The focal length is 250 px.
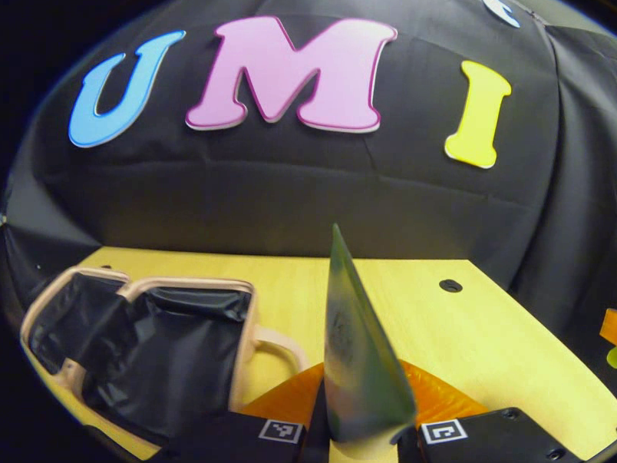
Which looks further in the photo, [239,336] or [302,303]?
[302,303]

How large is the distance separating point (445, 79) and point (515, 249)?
60.0 centimetres

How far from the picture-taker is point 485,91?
360 mm

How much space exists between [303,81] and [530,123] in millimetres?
572

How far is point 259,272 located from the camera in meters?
0.54

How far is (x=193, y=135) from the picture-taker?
41.4 cm

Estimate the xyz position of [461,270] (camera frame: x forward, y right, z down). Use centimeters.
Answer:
(55.2, 40.3, 11.6)

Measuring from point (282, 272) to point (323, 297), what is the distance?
4.93 inches

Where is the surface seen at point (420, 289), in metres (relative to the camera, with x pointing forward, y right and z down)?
(0.476, 0.238, 0.143)

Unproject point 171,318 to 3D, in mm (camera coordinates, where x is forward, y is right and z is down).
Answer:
(344, -240, 153)

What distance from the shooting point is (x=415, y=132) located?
0.43 m

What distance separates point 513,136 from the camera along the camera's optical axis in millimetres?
406

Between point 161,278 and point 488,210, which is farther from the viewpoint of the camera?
point 488,210

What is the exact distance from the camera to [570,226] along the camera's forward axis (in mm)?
402

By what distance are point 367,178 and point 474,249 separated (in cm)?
38.5

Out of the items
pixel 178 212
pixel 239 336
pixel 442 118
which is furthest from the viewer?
pixel 178 212

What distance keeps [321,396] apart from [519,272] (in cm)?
86.9

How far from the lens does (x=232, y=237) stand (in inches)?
21.60

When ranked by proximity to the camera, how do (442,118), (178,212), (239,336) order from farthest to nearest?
(178,212) > (442,118) > (239,336)

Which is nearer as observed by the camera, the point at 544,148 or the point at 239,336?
the point at 239,336

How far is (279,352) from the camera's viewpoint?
1.039 ft

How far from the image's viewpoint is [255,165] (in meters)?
0.46

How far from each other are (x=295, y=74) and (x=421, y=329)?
56.5 centimetres
